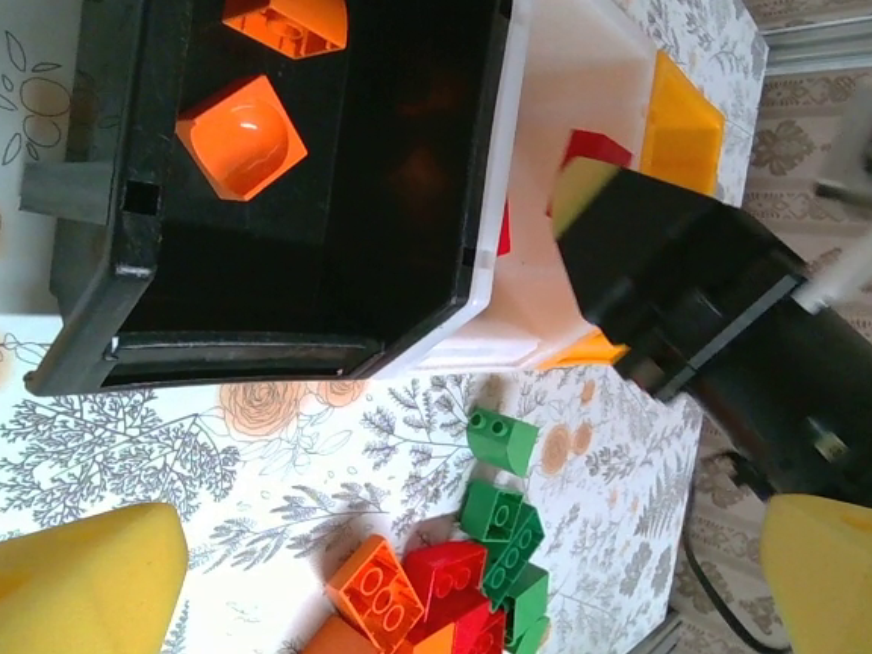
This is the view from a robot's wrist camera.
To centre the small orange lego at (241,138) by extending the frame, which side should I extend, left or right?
left
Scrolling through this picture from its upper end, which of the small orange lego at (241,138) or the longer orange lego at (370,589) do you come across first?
the small orange lego
